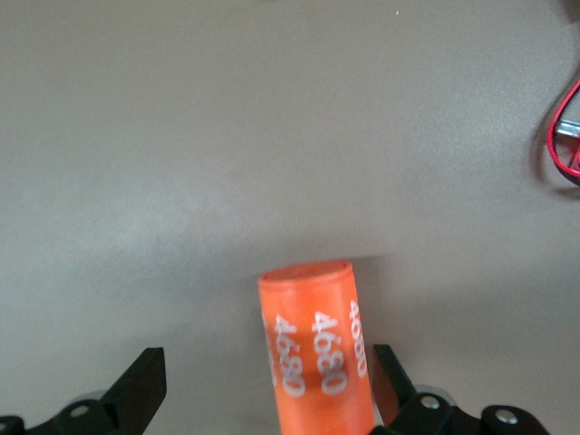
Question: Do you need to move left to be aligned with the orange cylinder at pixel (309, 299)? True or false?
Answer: false

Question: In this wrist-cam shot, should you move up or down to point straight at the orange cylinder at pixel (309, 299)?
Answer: up

